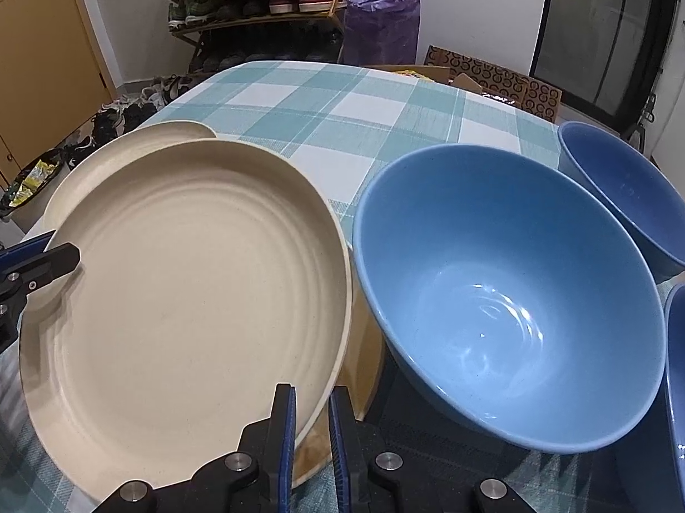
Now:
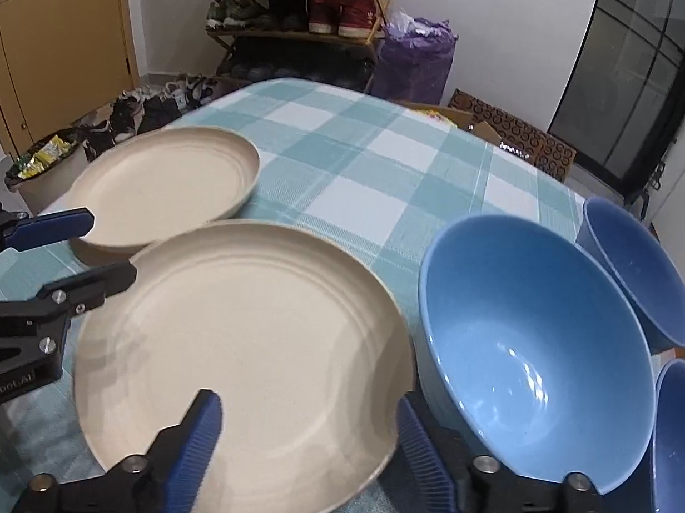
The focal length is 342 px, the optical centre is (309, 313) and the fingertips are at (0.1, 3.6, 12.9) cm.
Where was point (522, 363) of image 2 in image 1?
[509, 303]
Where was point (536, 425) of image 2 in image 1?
[535, 369]
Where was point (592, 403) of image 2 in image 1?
[592, 339]
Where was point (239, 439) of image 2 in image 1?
[206, 413]
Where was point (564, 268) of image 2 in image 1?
[539, 194]
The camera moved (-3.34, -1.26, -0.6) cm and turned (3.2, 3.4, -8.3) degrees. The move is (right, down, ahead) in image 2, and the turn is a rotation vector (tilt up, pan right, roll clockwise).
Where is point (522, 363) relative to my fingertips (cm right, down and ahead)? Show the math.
Match in image 1: (509, 303)
Lens distortion: too large to triangulate
Estimated depth ~ 20.9 cm
Right of the camera ~ 15.3 cm
Down from the camera ~ 3.7 cm
From the fingertips = (right, down, depth) - fingertips = (15.3, 3.7, 20.9) - (0.1, 3.6, 12.9) = (15.2, 0.1, 8.0) cm
Would closing now pinch that exact spot? no
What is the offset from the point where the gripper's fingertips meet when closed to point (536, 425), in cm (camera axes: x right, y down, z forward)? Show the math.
Match in image 1: (535, 369)
Lens distortion: too large to triangulate
Estimated depth ~ 18.4 cm
Right of the camera ~ 15.3 cm
Down from the camera ~ 7.6 cm
From the fingertips = (right, down, depth) - fingertips = (15.3, 7.6, 18.4) - (0.1, 3.6, 12.9) = (15.2, 4.0, 5.5) cm
Would closing now pinch that exact spot? no
